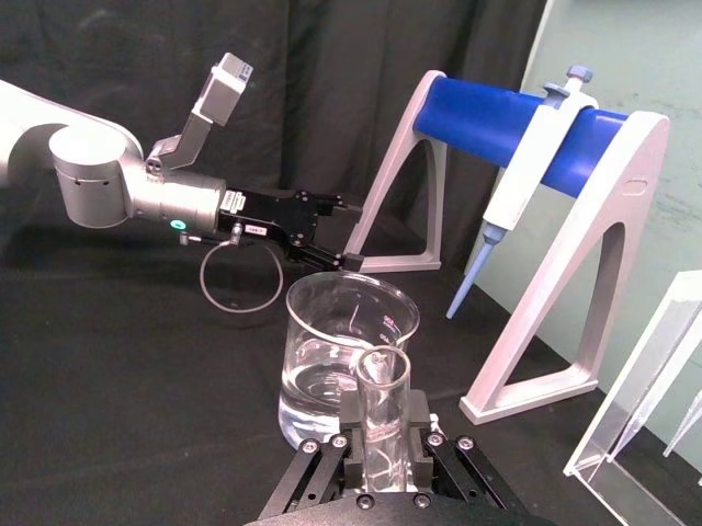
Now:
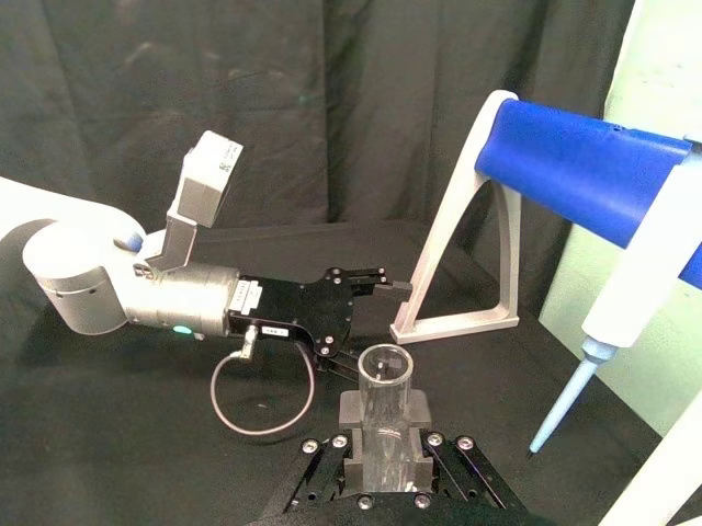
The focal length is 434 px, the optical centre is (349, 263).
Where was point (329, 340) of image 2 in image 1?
[300, 236]
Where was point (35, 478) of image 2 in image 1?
[41, 341]
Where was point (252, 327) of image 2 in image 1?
[238, 224]
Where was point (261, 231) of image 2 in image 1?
hidden
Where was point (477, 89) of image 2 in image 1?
[414, 83]
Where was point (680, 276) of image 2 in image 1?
[542, 181]
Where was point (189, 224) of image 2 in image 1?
[206, 121]
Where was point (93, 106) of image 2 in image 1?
[67, 54]
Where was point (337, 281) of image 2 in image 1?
[304, 199]
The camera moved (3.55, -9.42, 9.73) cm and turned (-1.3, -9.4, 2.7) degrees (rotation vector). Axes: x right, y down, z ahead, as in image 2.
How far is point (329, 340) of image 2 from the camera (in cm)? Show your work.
In image 1: (300, 236)
Lens distortion: small
Without the rotation = (300, 236) rotated by (1.3, 9.4, -2.7) degrees = (370, 227)
Shift in y = 227 - 340 = -113 px
Pixels from centre = 227 - 263 = -36 px
Depth = (focal length × move down - pixels from centre × move ahead) / shift = (434 × (-9.42) - (-36) × 9.73) / (-113) = (-4088.28 - (-350.28)) / (-113) = -3738 / (-113) = 33.1 cm
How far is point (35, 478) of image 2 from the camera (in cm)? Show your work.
In image 1: (41, 341)
Lens distortion: small
Without the rotation = (41, 341) rotated by (1.3, 9.4, -2.7) degrees = (142, 336)
Shift in y = 336 - 478 = -142 px
Pixels from centre = 336 - 263 = 73 px
Depth = (focal length × move down - pixels from centre × move ahead) / shift = (434 × (-9.42) - 73 × 9.73) / (-142) = (-4088.28 - 710.29) / (-142) = -4798.57 / (-142) = 33.8 cm
